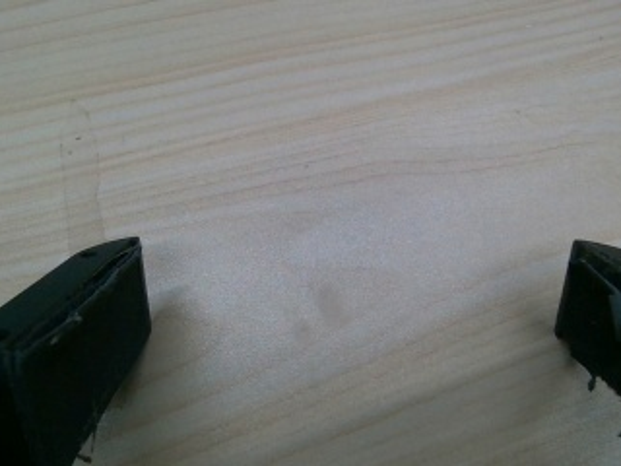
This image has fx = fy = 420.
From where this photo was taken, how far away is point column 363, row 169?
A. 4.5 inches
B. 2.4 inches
A
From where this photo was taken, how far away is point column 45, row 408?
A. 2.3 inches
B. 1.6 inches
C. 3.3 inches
A
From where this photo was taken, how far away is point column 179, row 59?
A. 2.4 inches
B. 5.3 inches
B
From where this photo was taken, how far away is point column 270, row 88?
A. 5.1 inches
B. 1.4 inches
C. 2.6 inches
A
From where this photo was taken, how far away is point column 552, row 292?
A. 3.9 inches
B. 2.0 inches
A
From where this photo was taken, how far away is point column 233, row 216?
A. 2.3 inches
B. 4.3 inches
B
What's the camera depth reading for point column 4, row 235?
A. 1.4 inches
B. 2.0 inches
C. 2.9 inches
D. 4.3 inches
D
